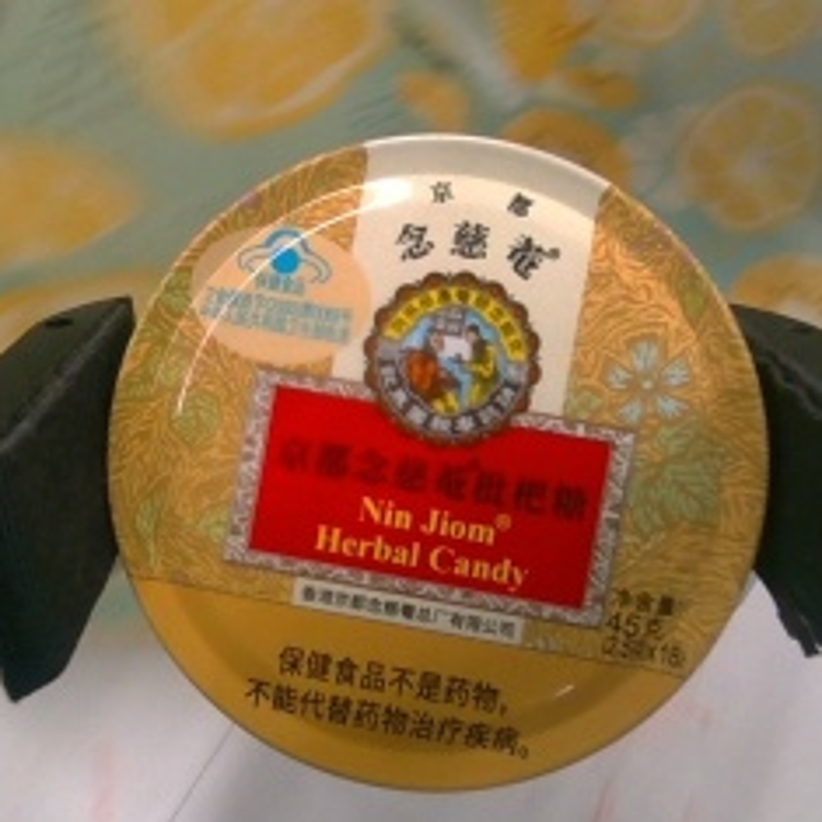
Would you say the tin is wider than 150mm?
No.

